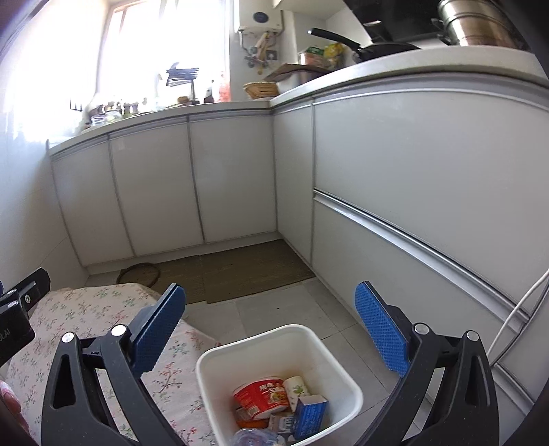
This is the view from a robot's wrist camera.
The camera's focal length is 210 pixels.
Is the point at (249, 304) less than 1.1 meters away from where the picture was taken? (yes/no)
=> Yes
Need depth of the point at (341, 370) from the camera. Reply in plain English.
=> The z-distance from the camera to the point at (341, 370) is 0.276 meters.
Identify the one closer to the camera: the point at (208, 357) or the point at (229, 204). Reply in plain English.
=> Of the point at (208, 357) and the point at (229, 204), the camera is closer to the point at (208, 357).
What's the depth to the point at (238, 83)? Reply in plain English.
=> The range from the camera to the point at (238, 83) is 1.291 meters.
